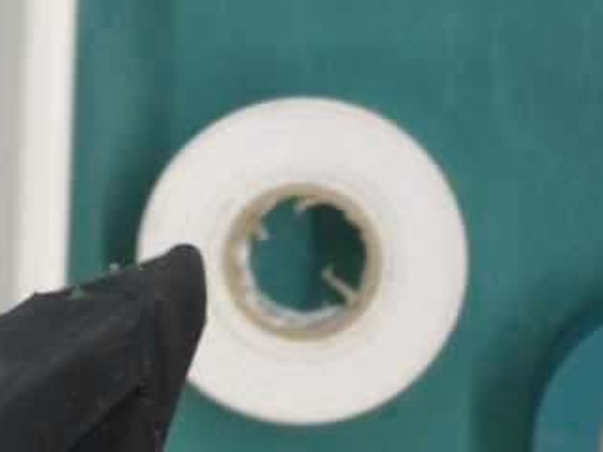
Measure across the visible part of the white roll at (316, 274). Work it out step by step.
Actual size ≈ 7.7 cm
Edge pixels: (246, 107), (372, 407)
Size in pixels = √((372 − 246)² + (407 − 107)²) = 325 px
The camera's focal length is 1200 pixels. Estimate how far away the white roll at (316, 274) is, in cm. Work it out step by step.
Depth = focal length × actual size ÷ size in pixels = 1200 × 7.7 ÷ 325 = 28.4 cm
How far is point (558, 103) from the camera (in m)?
0.30
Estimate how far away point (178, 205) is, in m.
0.28
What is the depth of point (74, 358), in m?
0.12
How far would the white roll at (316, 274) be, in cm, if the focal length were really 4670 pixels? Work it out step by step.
Depth = focal length × actual size ÷ size in pixels = 4670 × 7.7 ÷ 325 = 110.6 cm
